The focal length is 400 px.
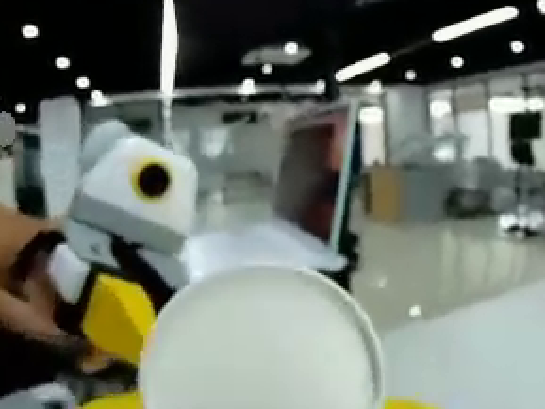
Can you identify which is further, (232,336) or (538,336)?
(538,336)

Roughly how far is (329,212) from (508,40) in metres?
5.889

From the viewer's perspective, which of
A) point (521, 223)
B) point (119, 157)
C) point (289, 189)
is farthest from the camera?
point (521, 223)

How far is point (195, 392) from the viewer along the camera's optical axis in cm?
8.0

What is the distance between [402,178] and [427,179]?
1.250 feet

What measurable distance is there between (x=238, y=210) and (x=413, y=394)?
5.442 metres

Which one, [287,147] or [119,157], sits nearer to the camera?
[119,157]

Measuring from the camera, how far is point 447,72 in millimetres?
5429

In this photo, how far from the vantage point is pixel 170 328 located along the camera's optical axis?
0.088 m

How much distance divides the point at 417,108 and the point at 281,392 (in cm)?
625.2

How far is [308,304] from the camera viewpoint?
93 mm

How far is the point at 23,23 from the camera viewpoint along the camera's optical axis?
127.23 inches

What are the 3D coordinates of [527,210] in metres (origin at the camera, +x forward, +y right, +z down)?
(4.621, 3.450, 0.041)

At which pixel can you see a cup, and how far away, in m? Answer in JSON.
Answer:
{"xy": [263, 387], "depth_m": 0.082}

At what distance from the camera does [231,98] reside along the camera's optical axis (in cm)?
625.7

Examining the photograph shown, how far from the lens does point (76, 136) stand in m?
6.036

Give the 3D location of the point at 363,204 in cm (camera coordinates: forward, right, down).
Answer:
(586.5, 135.2, -0.5)

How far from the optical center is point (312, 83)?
20.749ft
